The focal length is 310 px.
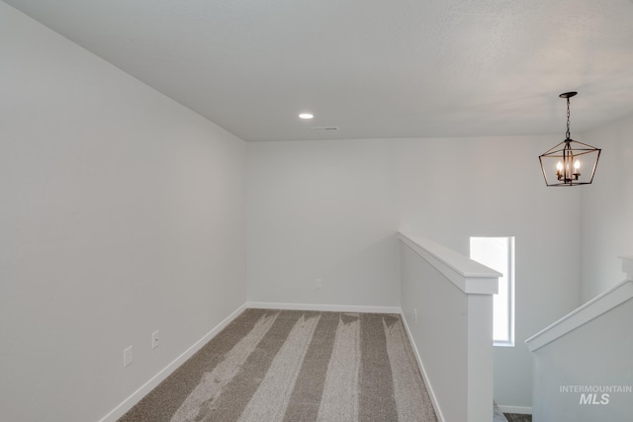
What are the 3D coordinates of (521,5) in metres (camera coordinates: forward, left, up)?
(1.35, -0.90, 0.90)

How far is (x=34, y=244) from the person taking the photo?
149 cm

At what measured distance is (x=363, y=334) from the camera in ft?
11.1

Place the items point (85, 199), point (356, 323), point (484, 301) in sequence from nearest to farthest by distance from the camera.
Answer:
point (484, 301), point (85, 199), point (356, 323)

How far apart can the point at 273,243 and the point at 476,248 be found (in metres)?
2.74

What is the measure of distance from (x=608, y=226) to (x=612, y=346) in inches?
70.4

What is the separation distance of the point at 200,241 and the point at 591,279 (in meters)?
4.51

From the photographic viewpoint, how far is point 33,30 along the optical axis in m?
1.48

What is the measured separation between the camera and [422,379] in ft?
8.10

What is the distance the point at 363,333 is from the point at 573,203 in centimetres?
315

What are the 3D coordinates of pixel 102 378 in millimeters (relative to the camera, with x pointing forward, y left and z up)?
(1879, 1303, -1017)

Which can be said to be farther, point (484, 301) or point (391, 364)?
point (391, 364)

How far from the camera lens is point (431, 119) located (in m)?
3.19

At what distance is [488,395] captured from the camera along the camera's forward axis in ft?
4.72

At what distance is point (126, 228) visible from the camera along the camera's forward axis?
2.08 meters

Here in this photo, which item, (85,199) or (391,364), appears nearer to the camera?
(85,199)

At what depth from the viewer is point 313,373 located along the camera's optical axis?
8.50 feet

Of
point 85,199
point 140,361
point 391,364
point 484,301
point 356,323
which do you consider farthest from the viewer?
point 356,323

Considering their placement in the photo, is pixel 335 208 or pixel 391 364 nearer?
pixel 391 364

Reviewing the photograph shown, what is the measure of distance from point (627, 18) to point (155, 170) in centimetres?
291

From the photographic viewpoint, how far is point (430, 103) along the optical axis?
105 inches

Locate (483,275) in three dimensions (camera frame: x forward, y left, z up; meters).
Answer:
(1.43, -0.77, -0.30)

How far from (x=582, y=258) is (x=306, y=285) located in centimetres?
353
